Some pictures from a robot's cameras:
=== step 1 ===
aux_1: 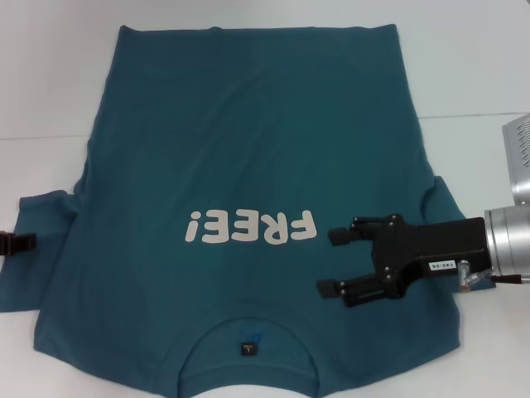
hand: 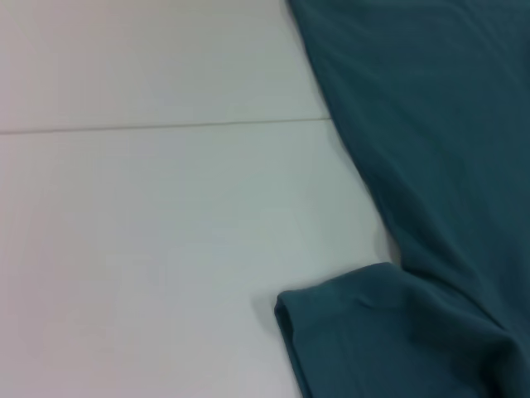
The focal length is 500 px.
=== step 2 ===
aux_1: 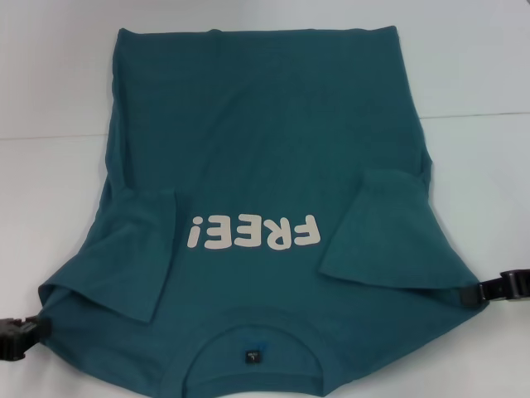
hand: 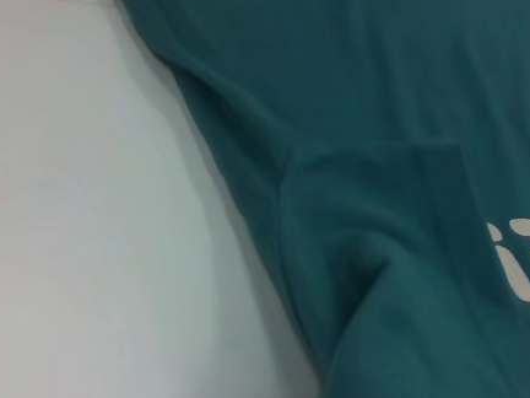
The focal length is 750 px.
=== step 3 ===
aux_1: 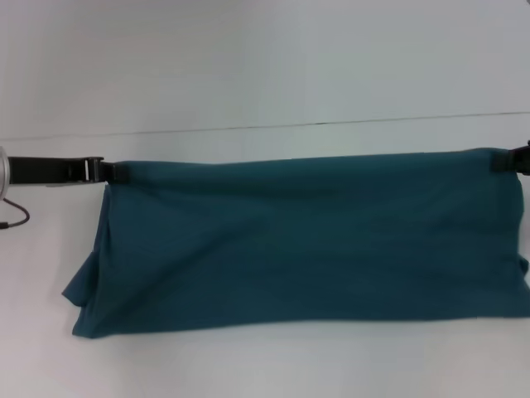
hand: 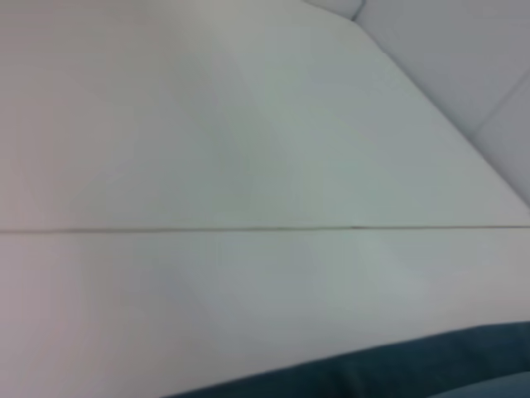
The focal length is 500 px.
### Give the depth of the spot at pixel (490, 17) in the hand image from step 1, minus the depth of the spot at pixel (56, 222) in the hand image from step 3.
0.132 m

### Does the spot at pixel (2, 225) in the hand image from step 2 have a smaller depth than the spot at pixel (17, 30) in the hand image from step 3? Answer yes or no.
yes

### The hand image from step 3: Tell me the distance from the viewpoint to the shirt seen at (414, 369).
0.407 m

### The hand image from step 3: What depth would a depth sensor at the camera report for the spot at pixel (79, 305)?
0.301 m

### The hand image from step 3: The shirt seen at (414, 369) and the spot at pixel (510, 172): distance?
0.587 m

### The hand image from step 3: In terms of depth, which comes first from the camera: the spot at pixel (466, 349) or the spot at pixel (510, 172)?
the spot at pixel (466, 349)

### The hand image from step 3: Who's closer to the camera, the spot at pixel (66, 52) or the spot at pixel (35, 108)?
the spot at pixel (35, 108)

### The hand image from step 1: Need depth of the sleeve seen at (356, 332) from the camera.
0.236 m

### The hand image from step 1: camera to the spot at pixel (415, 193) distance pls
0.298 m

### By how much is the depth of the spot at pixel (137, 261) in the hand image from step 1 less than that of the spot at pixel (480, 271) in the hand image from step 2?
0.089 m

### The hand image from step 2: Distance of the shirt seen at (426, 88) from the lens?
0.462 m

